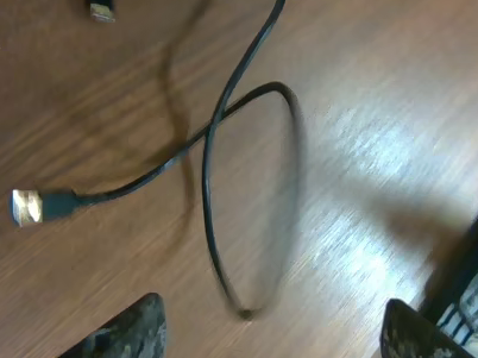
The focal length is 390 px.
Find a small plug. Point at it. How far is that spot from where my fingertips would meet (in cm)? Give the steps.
Where the fingertips would meet: at (277, 317), depth ~ 9.5 cm
Small plug: at (36, 207), depth ~ 23.7 cm
Forward = object depth - fingertip depth = 23.7 - 9.5 = 14.2 cm
Right of the fingertips ~ -15.0 cm
Down from the fingertips ~ -1.7 cm
Total distance = sqrt(forward**2 + right**2 + down**2) = sqrt(14.2**2 + (-15.0)**2 + (-1.7)**2) = 20.7 cm
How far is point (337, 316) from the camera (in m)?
0.354
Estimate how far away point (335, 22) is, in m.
0.352
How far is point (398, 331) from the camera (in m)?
0.085
